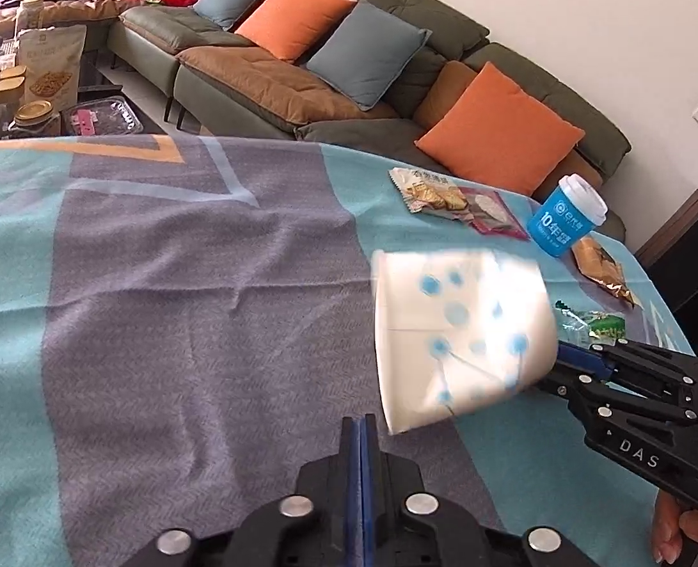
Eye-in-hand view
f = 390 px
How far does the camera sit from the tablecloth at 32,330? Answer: about 0.112 meters
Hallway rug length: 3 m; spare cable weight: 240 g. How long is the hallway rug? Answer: 3 m long
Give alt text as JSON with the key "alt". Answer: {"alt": "A black gripper holding a tipped white cup with blue dots over a patterned cloth, with snacks and a sofa behind"}
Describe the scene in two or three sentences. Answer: A black gripper marked DAS holds a white paper cup with blue dots, tipped on its side above a cloth-covered surface. A small blue cup with a white lid and several packaged snacks lie nearby. Behind them is a sofa with orange and grey-blue cushions.
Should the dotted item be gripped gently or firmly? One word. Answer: Gently
